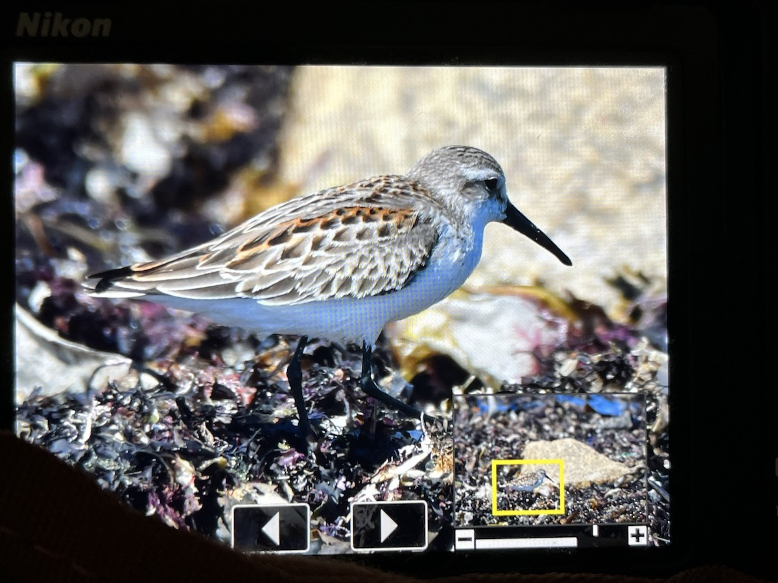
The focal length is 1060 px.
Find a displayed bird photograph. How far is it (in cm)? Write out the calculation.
Location: (340, 286)
Opposite edges: (18, 276), (662, 295)
Span in pixels = √((662 − 18)² + (295 − 276)²) = 644 px
Actual span ≈ 6.4 cm
Depth = focal length × actual span ÷ span in pixels = 1060 × 6.4 ÷ 644 = 10.5 cm
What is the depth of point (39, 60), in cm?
10.3
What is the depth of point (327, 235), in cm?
10.7
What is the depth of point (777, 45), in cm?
10.7
